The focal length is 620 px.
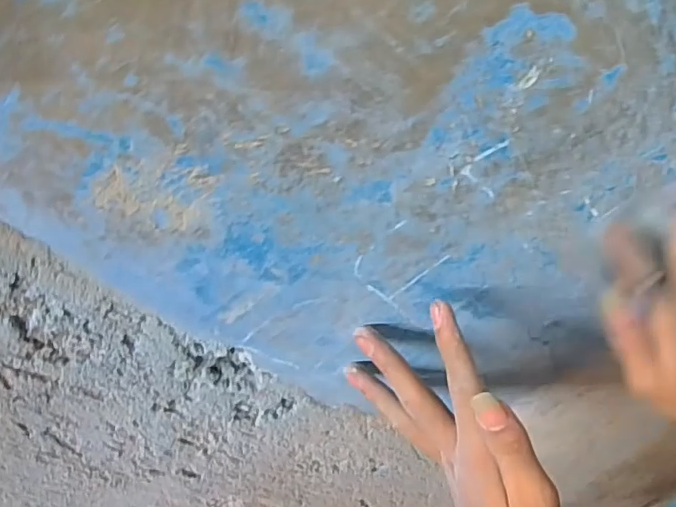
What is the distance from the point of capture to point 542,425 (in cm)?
53.6

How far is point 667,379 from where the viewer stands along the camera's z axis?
35.3 cm

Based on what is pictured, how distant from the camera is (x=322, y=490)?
0.484m

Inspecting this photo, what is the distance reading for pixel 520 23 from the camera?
23.5 cm

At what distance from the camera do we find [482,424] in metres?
0.308

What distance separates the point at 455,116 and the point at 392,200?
5.0 cm

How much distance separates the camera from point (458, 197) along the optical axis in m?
0.299

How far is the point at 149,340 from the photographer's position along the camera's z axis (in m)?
0.306

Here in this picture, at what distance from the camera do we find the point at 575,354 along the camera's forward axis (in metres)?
0.454

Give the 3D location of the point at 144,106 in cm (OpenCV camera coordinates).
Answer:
(-7.5, -5.5, 22.0)

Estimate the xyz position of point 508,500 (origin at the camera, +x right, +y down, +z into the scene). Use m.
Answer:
(0.087, 0.132, 0.302)

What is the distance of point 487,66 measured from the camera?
9.80 inches

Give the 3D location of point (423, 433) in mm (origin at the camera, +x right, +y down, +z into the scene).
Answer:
(48, 105, 348)
